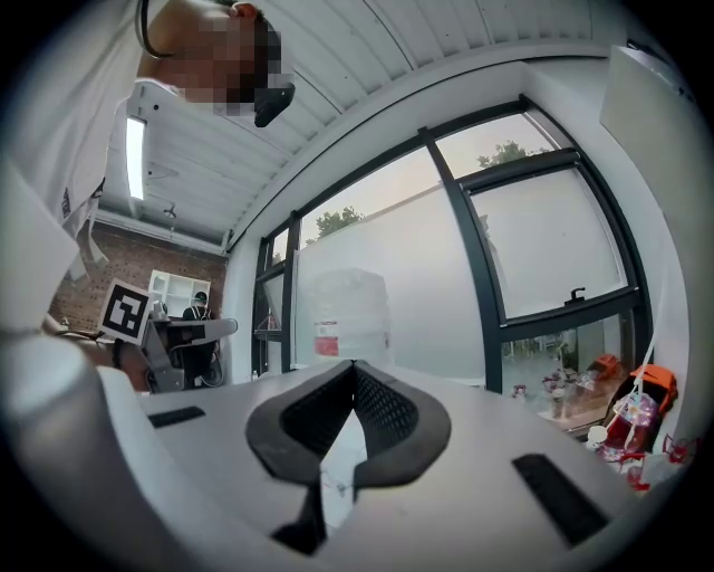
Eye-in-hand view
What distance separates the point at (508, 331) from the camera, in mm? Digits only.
604
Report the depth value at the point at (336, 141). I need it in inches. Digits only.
49
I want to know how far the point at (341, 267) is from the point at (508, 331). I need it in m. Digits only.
1.17
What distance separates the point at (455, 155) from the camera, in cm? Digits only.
93
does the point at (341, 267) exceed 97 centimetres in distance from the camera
yes
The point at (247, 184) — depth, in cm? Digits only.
175
